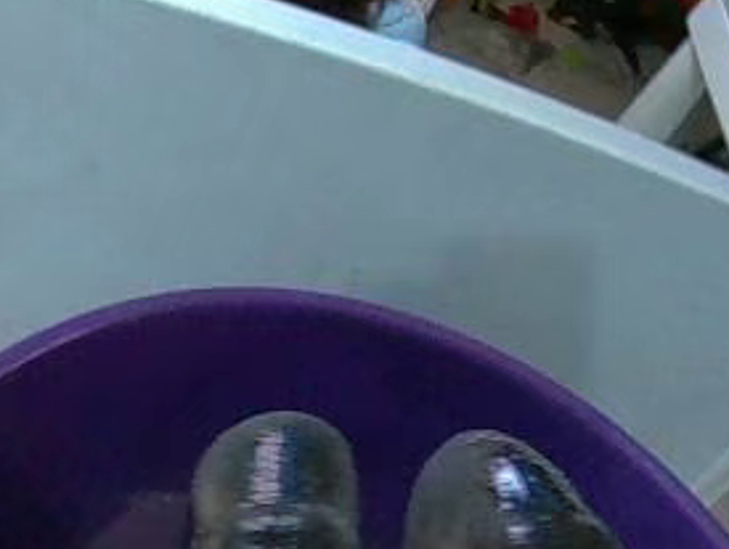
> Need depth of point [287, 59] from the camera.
Approximately 0.326 m
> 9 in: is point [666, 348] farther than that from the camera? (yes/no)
Yes
